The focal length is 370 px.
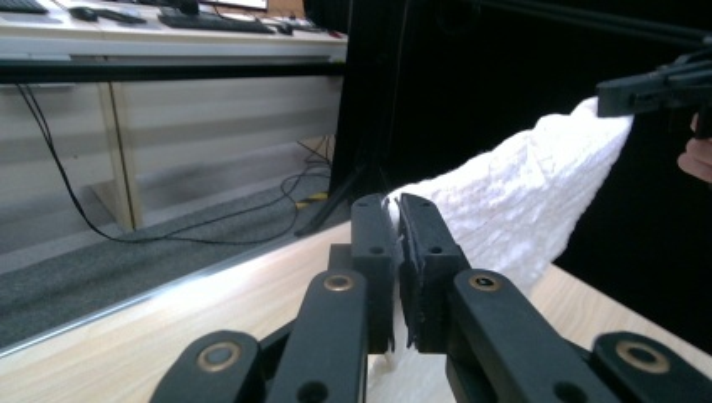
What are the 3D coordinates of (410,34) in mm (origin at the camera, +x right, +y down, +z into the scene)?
(190, -585, 1269)

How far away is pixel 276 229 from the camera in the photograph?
163.2 cm

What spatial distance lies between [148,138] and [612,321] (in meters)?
1.449

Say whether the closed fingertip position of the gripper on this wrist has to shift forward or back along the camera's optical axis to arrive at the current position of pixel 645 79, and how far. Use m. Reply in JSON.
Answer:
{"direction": "forward", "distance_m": 0.153}

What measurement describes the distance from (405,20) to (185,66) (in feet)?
2.398

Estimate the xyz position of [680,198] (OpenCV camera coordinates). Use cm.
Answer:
(79.4, -0.7, 88.4)

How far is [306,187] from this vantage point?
1985mm

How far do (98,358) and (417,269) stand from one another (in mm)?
386

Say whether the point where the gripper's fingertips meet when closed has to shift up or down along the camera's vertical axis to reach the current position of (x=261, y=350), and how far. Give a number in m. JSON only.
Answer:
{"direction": "down", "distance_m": 0.017}

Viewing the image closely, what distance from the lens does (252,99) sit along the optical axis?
5.093 ft

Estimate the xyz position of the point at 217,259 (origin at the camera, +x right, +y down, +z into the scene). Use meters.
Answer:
(-0.538, 0.223, 1.411)

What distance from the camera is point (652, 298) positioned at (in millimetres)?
983

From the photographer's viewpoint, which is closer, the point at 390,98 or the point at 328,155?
the point at 390,98

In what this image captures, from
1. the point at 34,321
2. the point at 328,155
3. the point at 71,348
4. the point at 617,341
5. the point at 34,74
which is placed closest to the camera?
the point at 617,341

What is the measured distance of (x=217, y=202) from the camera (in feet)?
5.623

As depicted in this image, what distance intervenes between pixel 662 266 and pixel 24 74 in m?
1.609

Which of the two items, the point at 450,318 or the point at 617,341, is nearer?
the point at 617,341

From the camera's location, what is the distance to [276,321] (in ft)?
1.345

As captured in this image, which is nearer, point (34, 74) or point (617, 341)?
point (617, 341)

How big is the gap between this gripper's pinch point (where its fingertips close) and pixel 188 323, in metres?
0.354

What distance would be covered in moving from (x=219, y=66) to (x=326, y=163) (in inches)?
45.88

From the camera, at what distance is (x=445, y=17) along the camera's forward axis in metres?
1.171

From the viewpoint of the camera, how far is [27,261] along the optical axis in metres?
1.241

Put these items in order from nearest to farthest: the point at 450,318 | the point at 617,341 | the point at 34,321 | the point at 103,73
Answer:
the point at 617,341 → the point at 450,318 → the point at 103,73 → the point at 34,321

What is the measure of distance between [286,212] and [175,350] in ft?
4.602

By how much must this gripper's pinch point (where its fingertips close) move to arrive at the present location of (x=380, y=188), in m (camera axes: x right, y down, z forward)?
(0.093, -0.063, 1.451)

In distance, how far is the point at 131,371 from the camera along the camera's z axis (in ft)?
1.095
